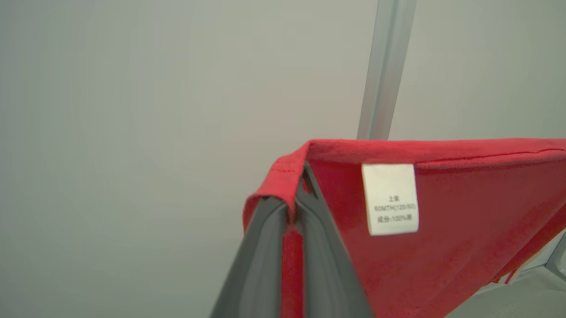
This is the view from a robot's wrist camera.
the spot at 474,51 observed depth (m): 0.410
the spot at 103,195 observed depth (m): 0.340
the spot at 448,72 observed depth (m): 0.412
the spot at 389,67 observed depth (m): 0.372
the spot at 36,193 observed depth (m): 0.312
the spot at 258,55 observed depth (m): 0.309
